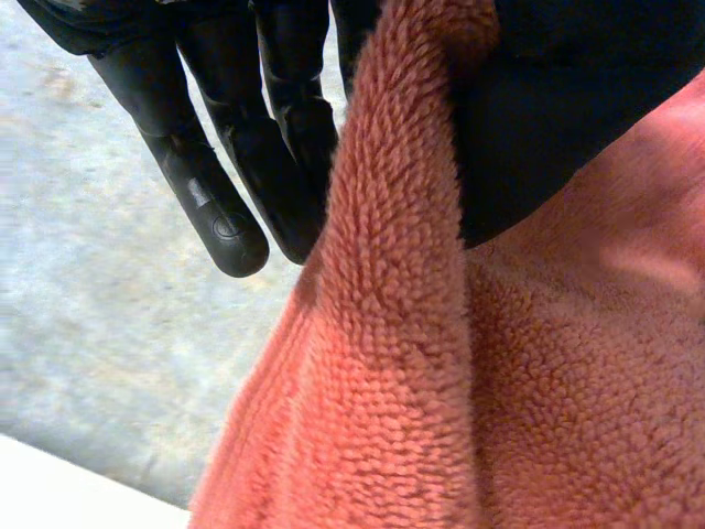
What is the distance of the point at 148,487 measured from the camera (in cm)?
46.8

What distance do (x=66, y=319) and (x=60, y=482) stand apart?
0.505 ft

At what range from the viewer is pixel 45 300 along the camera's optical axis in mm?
430

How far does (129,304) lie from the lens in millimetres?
452

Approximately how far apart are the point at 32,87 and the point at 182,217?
0.601ft

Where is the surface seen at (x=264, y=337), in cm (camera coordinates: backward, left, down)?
(-49.4, 10.1, 8.0)

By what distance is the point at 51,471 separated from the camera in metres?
0.41

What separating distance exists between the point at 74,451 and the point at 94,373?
0.08m

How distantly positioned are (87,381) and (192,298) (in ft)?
0.44

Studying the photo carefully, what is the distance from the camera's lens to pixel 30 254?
424 millimetres

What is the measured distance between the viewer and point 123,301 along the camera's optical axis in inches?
17.73

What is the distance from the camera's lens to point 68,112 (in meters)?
0.43

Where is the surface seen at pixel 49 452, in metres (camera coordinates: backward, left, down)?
(-0.439, 0.312, 0.189)

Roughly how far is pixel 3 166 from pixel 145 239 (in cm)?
14.3

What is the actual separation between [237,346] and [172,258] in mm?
119

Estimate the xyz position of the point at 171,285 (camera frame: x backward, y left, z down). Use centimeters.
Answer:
(-46.2, 19.5, 1.9)

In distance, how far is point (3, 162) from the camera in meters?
0.41

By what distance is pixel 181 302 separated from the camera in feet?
1.53
